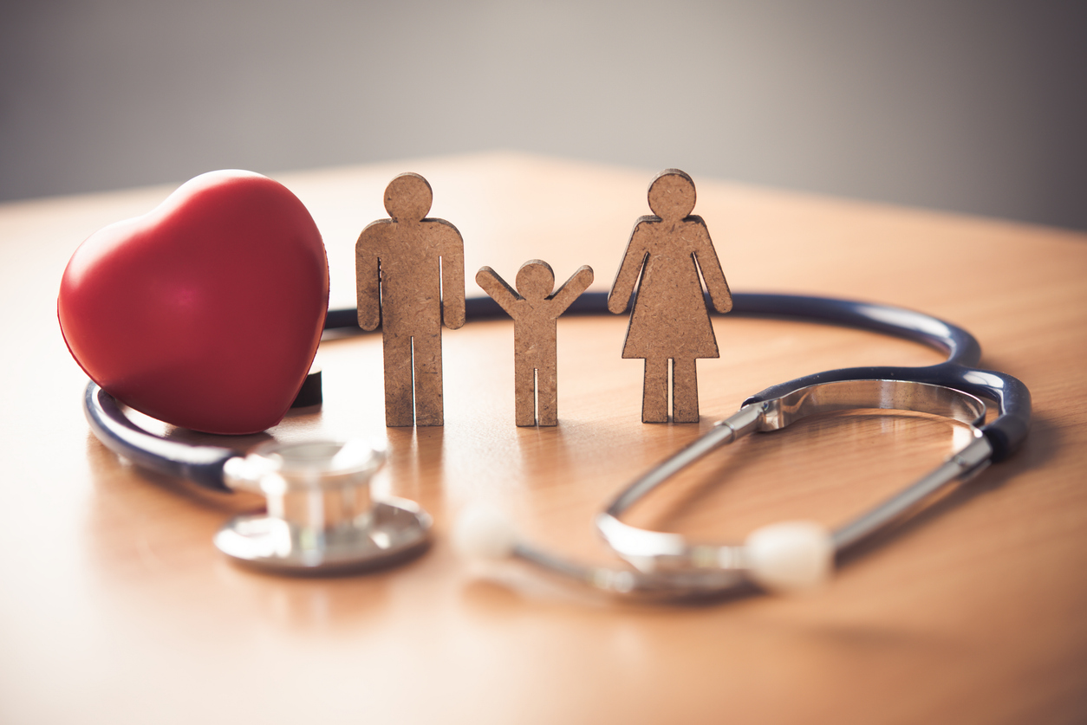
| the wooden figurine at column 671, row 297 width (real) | 3.4 cm |
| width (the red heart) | 7.1 cm |
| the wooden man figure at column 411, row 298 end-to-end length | 6.9 cm |
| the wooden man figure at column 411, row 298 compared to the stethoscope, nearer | The stethoscope |
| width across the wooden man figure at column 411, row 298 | 2.9 cm |
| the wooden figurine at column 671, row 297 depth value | 43.6 cm |
